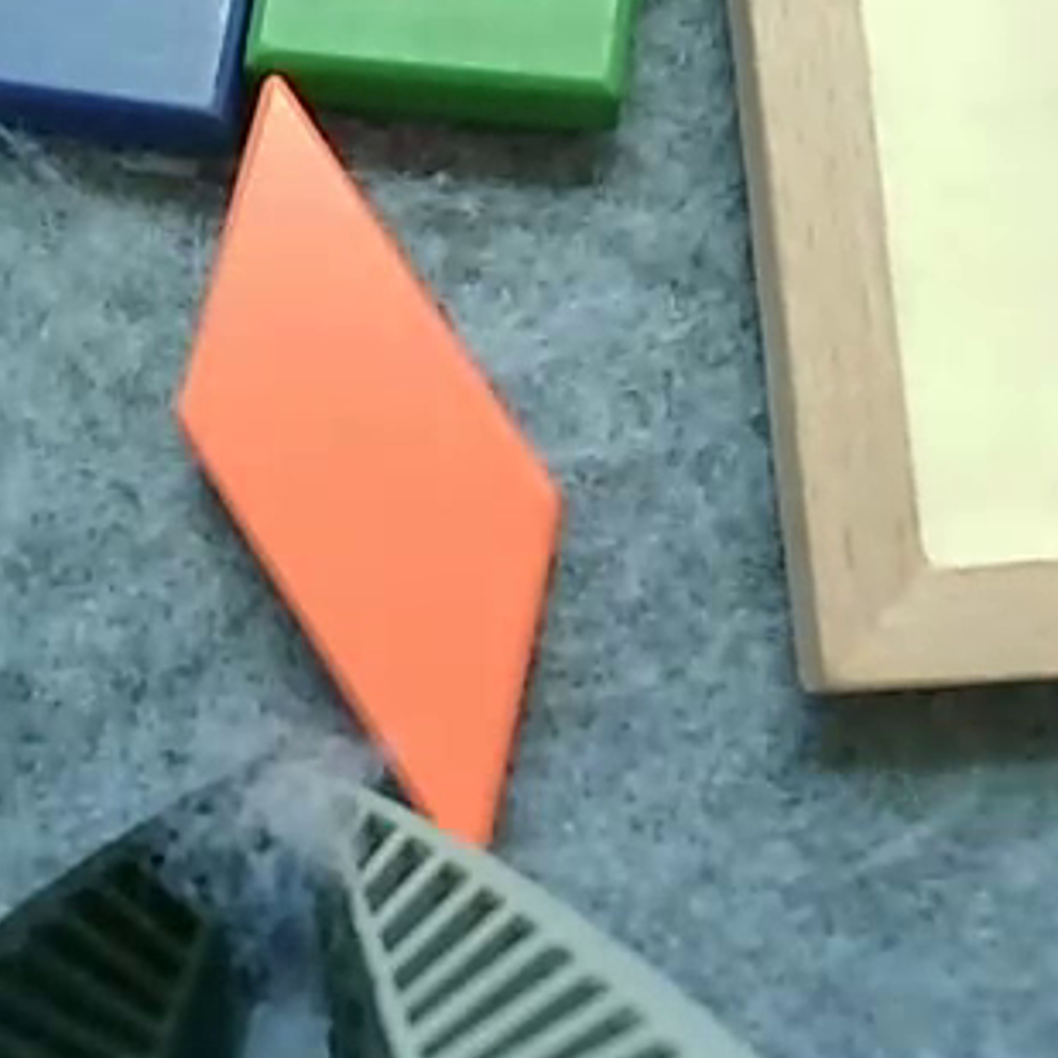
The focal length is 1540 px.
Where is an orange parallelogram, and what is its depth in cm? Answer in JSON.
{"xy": [371, 467], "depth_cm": 13.2}
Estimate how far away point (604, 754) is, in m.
0.14
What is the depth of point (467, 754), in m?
0.13
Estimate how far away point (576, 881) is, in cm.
13.4
